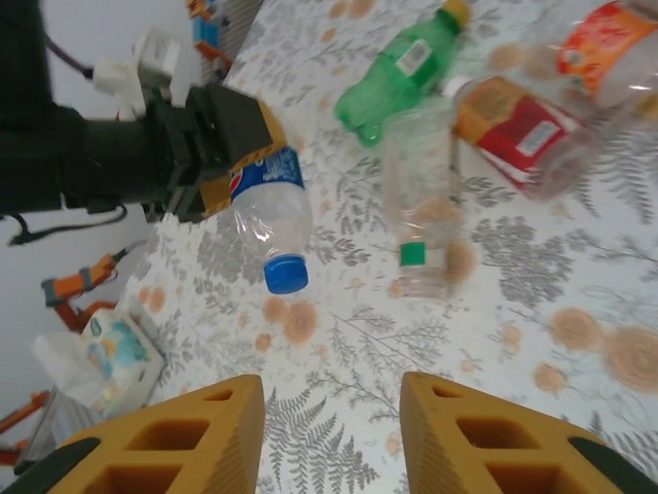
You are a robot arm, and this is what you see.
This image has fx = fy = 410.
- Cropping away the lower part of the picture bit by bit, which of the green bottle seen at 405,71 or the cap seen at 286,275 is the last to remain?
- the green bottle
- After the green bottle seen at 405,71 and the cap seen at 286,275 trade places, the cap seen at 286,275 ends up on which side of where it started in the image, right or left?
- right
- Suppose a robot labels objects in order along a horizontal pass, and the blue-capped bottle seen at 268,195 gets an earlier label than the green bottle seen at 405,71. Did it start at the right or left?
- left
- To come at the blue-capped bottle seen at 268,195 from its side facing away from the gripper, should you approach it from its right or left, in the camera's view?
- left
